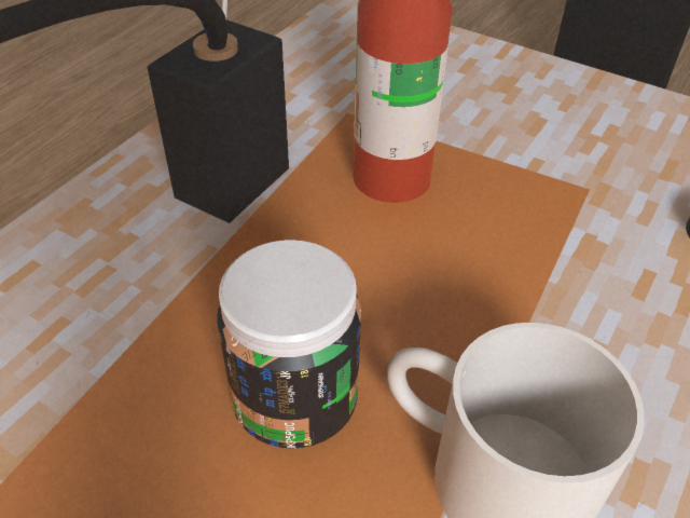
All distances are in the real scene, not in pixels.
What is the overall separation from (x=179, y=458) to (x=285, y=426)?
2.52 inches

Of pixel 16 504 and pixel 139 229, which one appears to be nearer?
pixel 16 504

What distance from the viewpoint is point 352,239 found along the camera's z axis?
50.4 cm

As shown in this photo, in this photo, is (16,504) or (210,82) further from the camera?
(210,82)

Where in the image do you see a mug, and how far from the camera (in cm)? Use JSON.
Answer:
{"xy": [528, 420], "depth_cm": 39.9}

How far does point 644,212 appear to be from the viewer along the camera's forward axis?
528 mm

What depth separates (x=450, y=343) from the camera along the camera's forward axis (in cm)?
44.1

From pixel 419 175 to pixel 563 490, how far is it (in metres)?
0.277

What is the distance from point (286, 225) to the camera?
1.685 ft

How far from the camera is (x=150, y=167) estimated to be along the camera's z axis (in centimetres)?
55.7

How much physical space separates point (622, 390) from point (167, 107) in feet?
1.051

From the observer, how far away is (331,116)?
0.609 metres

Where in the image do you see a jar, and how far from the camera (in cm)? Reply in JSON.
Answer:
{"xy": [290, 342], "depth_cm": 32.3}

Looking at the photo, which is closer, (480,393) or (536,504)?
(536,504)

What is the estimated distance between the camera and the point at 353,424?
1.314 feet

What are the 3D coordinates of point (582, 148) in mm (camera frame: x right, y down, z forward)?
(192, -89, 582)

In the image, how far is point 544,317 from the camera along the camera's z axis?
1.498ft

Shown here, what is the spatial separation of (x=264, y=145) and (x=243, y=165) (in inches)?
1.00

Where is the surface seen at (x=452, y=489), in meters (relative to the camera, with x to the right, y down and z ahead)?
(0.052, 0.111, 0.345)
